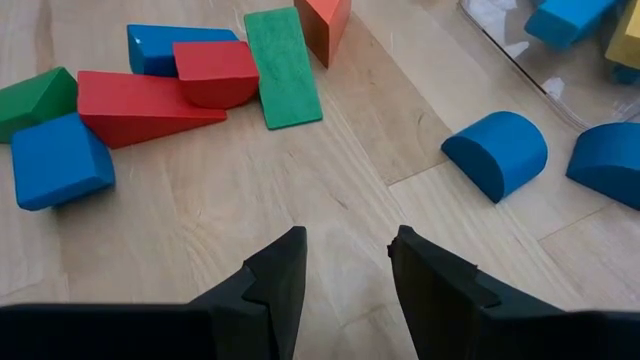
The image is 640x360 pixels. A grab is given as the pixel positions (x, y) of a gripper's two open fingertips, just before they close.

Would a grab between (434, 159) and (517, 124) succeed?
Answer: Yes

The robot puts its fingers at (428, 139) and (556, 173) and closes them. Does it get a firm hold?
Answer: Yes

